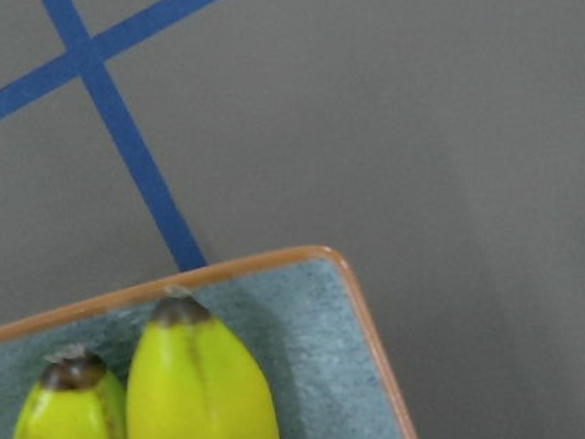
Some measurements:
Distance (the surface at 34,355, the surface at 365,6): 16 cm
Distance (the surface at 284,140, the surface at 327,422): 10 cm
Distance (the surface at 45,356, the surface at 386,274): 12 cm
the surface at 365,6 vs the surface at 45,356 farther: The surface at 365,6
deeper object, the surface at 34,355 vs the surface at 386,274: The surface at 386,274
